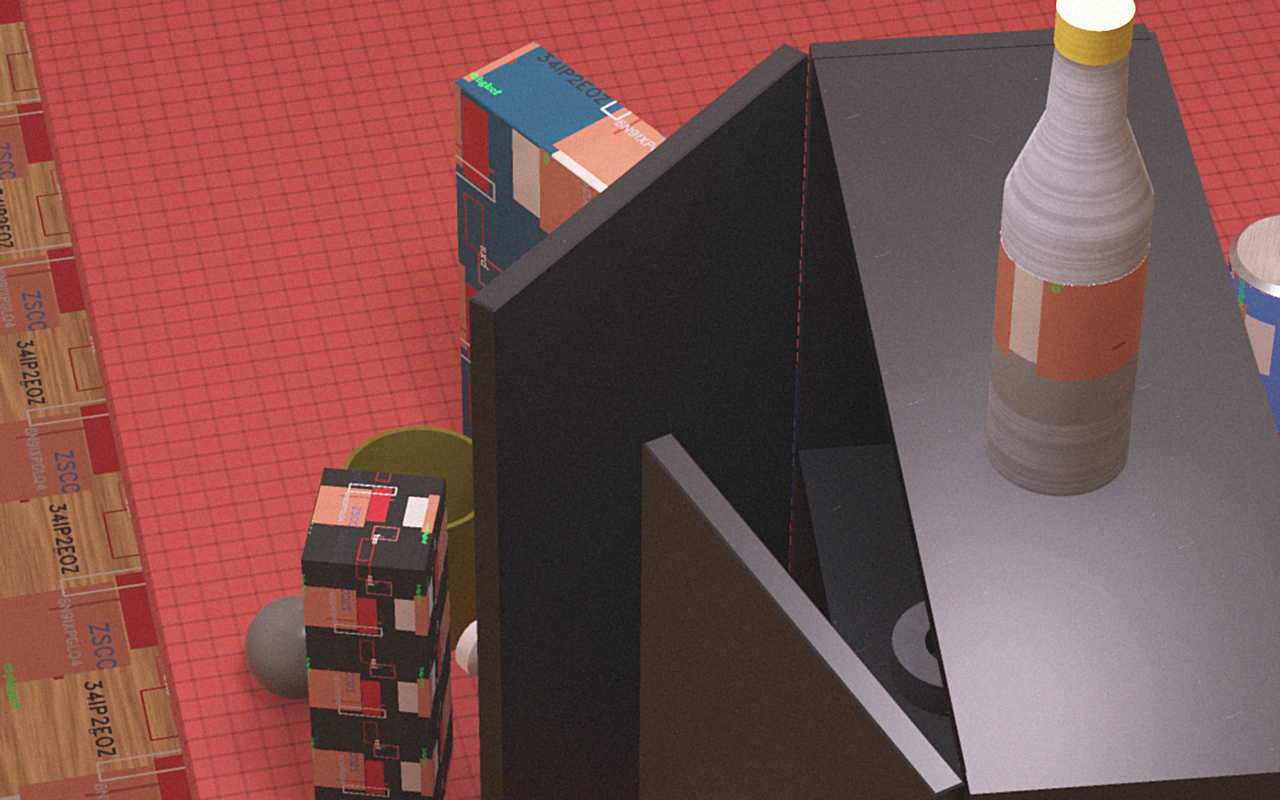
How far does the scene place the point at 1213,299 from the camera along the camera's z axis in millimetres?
2038

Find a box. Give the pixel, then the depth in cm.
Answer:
(378,637), 237.3 cm

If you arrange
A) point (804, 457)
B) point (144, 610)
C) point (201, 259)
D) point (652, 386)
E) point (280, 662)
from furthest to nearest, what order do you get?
point (144, 610), point (201, 259), point (280, 662), point (804, 457), point (652, 386)

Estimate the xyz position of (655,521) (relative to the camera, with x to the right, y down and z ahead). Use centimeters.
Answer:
(0.7, 5.1, 198.3)

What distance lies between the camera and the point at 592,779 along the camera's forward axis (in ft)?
7.56

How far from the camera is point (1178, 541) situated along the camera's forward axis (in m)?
1.92

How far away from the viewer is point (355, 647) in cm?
238.0

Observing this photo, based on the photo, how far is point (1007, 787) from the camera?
1.82m

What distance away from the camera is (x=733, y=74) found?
9.739ft

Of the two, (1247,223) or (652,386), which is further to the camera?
(1247,223)

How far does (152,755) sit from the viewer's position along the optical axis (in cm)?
356.5

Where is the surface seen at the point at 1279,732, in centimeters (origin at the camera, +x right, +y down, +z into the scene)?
(25.1, 13.1, 184.3)

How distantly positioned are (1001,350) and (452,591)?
2.256 feet

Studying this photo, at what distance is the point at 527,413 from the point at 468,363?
514 millimetres

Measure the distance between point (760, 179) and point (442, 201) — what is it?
71.4 centimetres

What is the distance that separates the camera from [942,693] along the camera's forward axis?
7.153 ft

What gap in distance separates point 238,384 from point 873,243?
30.02 inches

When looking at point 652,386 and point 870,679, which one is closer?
point 870,679
